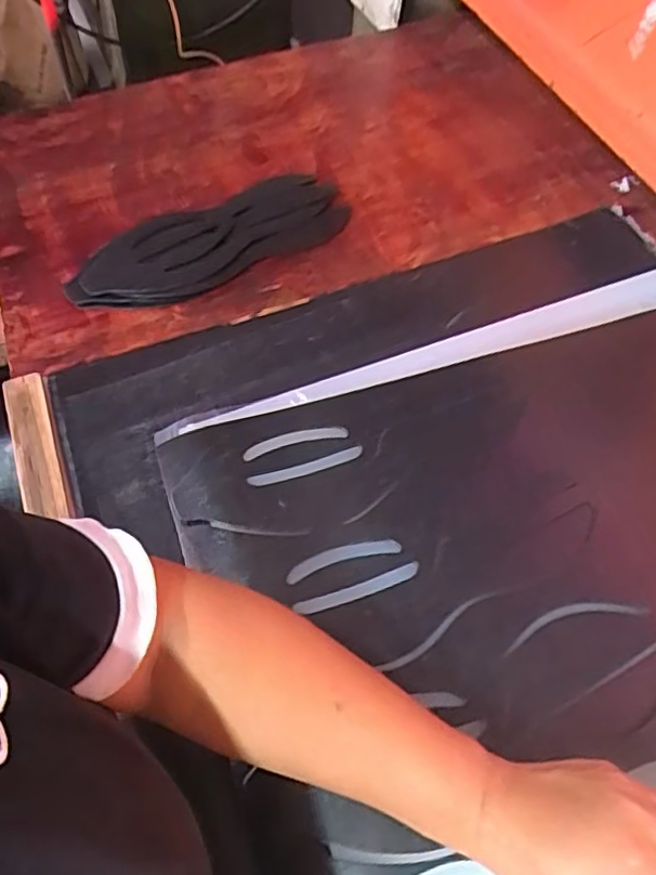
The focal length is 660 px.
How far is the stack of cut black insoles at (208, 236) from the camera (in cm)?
66.5
